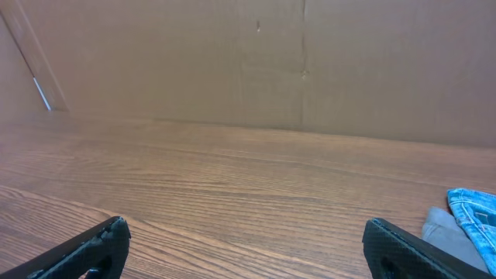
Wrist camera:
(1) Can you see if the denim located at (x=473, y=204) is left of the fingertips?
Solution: no
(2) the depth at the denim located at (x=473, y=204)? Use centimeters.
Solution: 33.2 centimetres
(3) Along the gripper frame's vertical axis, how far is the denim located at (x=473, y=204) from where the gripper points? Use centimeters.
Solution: down by 14.6 centimetres
